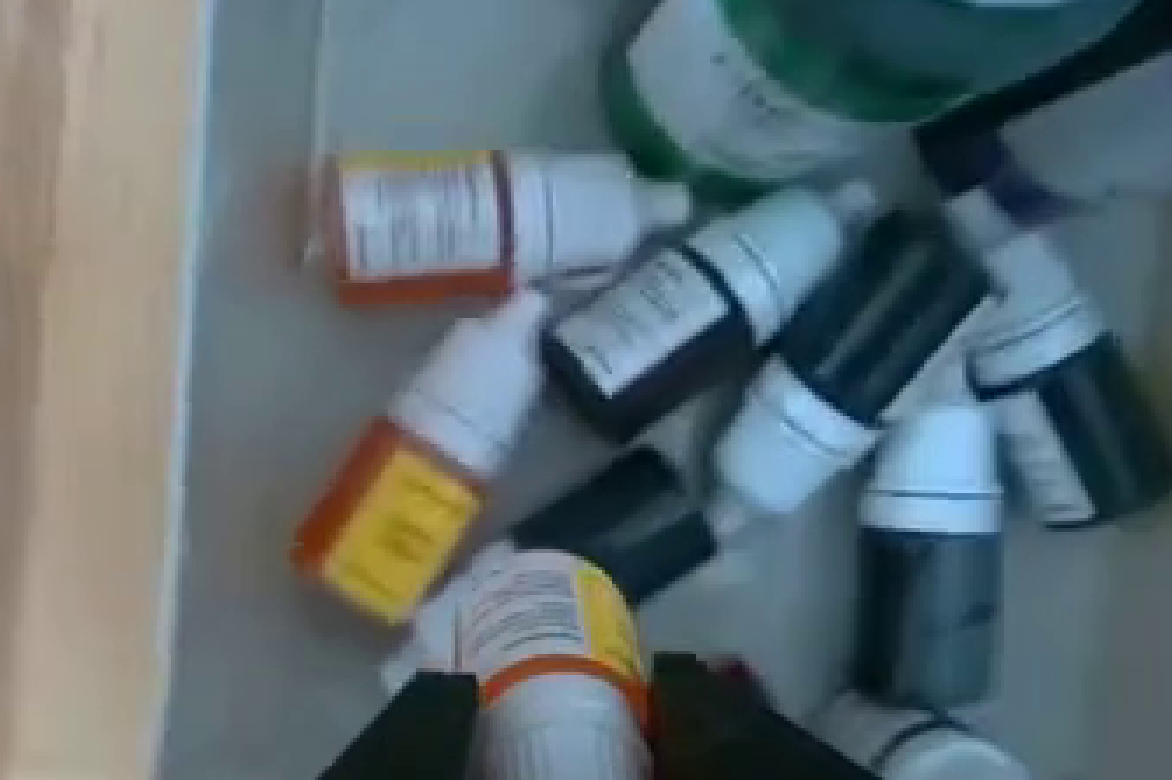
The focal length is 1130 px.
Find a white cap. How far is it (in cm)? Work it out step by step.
Position in the image: (463, 407)
Opposite edges: (439, 446), (540, 295)
Span in the image = sqrt((540 - 439)^2 + (446 - 295)^2) = 182 px
Actual span: about 2.4 cm
Depth = focal length * actual span / span in the image = 1130 * 2.4 / 182 = 14.9 cm
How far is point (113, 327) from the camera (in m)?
0.17
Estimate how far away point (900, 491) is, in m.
0.15
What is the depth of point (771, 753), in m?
0.08
